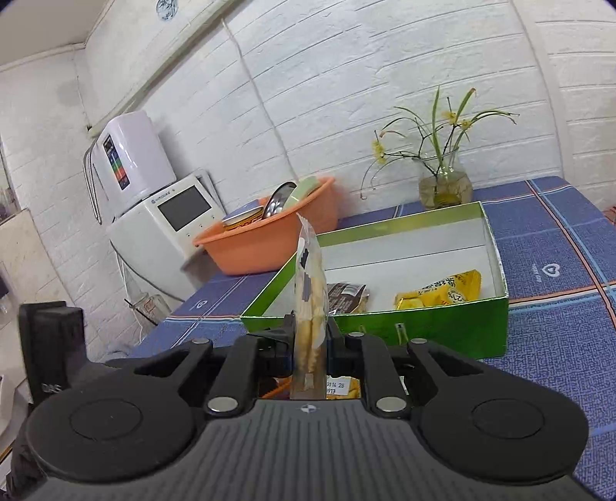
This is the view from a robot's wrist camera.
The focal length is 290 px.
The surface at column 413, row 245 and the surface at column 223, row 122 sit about 647 millimeters from each other.
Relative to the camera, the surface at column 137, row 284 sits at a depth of 987 millimeters.
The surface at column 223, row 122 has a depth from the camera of 755 millimeters.
